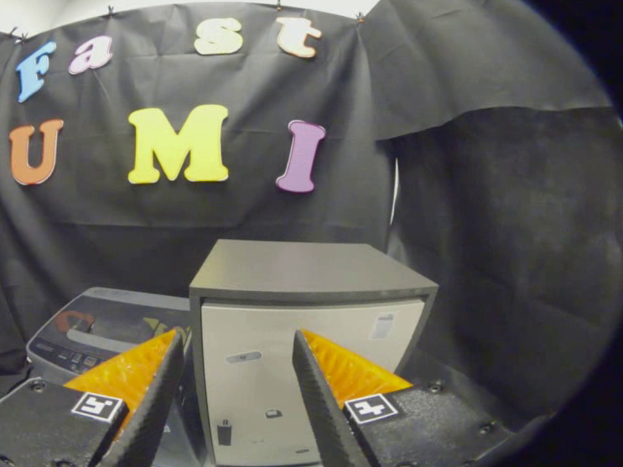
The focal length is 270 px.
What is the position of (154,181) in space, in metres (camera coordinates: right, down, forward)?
(-0.526, -0.207, 0.794)

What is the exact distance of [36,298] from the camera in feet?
2.327

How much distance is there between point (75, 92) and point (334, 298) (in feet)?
4.084

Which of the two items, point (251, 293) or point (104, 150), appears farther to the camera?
point (104, 150)

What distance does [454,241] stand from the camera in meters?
0.718

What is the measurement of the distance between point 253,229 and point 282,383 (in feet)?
2.110

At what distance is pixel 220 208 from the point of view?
0.880 meters

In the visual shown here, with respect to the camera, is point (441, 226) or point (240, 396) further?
point (441, 226)

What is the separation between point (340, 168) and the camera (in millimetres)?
952

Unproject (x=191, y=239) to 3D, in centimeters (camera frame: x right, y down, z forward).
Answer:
(-41.8, 2.5, 88.4)

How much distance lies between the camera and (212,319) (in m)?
0.352

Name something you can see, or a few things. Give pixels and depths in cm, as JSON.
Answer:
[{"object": "small grey washing machine", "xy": [95, 334], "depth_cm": 44.5}]

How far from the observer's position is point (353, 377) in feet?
0.335

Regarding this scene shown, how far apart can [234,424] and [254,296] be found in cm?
39.3

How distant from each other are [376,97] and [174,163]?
2.637ft

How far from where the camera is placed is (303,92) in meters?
0.872

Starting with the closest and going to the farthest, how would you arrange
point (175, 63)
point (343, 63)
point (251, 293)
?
point (251, 293), point (175, 63), point (343, 63)

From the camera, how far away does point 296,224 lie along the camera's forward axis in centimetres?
97.8
